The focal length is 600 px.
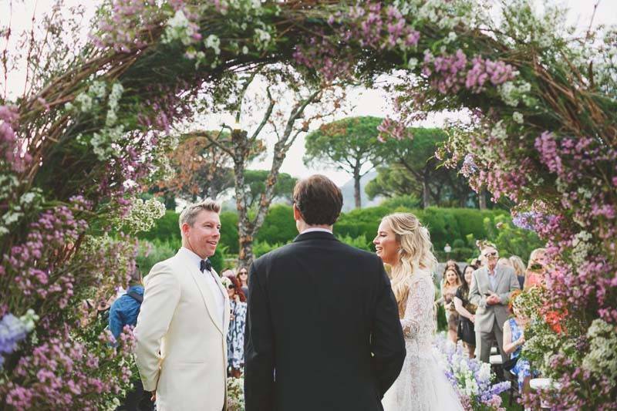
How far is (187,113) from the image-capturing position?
326 cm

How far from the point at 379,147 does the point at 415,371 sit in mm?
51904

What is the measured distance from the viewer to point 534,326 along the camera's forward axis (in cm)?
320

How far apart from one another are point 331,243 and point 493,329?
6.18 m

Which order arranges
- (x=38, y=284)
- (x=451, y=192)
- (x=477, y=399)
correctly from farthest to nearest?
(x=451, y=192) → (x=477, y=399) → (x=38, y=284)

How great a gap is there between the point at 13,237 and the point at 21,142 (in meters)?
0.43

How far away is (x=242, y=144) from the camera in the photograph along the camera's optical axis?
1346cm

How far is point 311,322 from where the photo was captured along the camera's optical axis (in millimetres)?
2701

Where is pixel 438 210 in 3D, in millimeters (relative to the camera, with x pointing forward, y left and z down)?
(34156, -7403, 264)

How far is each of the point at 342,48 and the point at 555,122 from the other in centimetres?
108

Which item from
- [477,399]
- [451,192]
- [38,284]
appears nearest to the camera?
[38,284]

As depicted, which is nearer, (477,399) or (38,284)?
(38,284)

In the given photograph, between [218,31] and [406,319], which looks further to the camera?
[406,319]

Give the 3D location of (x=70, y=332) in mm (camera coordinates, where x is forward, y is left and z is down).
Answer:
(3014, 1196, 640)

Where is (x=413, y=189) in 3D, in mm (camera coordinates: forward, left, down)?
(55188, -9690, -1491)

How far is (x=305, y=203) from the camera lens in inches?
111

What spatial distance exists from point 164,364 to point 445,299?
264 inches

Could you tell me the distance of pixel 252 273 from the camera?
282 cm

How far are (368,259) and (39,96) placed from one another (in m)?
1.70

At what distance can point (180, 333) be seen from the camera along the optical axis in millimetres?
3498

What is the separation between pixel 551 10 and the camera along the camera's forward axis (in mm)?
2820

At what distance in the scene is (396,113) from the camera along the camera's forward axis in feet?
10.9

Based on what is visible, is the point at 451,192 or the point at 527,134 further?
the point at 451,192
